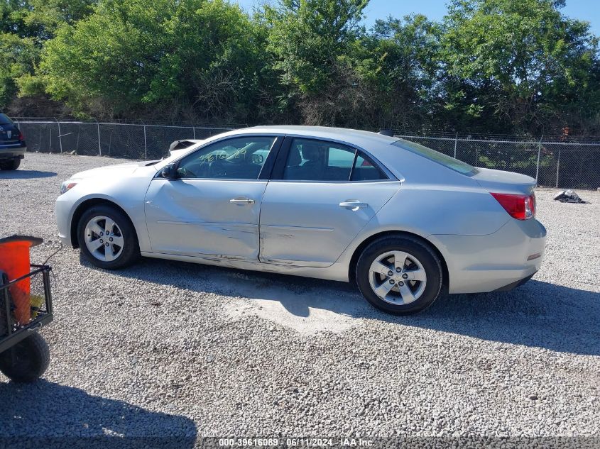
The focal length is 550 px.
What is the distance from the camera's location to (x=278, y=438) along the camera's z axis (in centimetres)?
317

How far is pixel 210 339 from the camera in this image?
4.41 m

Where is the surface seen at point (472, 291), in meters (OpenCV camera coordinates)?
(1.53, 0.59, 4.91)

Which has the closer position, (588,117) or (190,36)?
(588,117)

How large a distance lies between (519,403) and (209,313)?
2.64 m

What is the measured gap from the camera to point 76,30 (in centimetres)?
2648

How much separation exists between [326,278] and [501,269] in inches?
62.0

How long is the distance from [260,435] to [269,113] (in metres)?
20.6

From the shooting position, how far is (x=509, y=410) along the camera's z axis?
3488mm

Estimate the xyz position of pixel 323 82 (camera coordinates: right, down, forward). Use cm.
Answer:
(89, -538, 2091)

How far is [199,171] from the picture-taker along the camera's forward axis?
223 inches

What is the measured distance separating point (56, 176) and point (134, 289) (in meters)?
10.7

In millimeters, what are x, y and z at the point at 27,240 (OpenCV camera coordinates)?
(-1633, 98, 3305)

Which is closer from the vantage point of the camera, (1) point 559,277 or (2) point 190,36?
(1) point 559,277

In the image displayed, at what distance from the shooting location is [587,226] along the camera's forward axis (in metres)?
9.59

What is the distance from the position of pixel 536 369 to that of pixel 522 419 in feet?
2.44

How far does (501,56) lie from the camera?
62.6 ft

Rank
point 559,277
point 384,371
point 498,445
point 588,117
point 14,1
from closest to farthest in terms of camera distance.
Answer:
point 498,445 → point 384,371 → point 559,277 → point 588,117 → point 14,1

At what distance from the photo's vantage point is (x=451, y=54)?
2048 centimetres

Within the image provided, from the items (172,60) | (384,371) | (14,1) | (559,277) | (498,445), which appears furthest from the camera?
(14,1)

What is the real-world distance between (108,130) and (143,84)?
2.57 meters

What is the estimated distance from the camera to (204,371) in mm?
3928

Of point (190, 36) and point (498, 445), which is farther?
point (190, 36)
